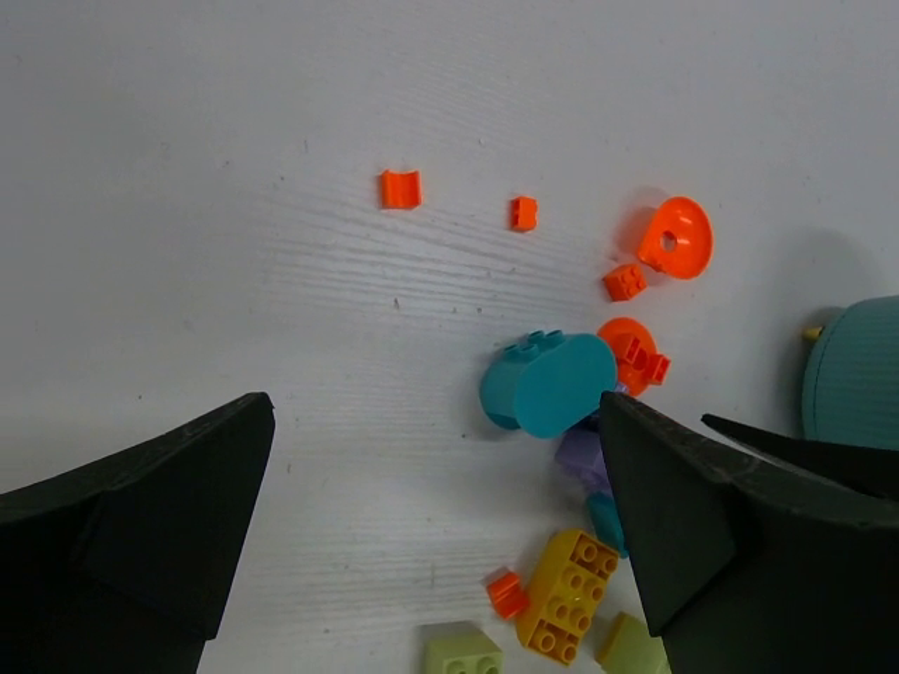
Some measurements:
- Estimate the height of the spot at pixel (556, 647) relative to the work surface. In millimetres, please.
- Approx. 19 mm.
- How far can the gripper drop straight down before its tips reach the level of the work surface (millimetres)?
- Approx. 107 mm.
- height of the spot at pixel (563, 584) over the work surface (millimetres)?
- Approx. 19 mm.
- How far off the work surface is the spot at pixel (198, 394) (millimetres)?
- Approx. 0 mm.
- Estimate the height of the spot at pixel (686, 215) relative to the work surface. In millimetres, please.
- Approx. 17 mm.
